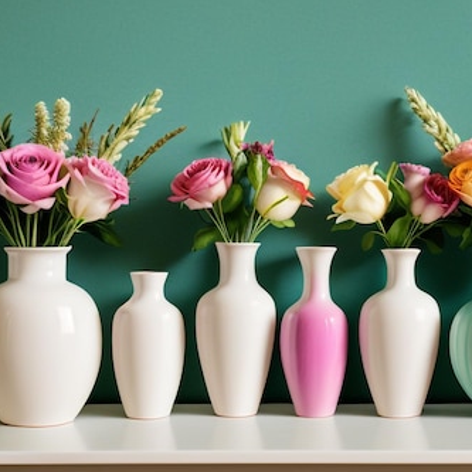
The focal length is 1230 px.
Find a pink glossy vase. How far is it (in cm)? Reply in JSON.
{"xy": [313, 339], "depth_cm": 126.5}
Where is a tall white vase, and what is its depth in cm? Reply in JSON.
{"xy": [36, 340], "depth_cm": 122.4}
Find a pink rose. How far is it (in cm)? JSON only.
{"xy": [30, 176], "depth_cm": 122.3}
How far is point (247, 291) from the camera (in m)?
1.288
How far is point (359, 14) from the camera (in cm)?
138.3
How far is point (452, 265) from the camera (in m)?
1.366
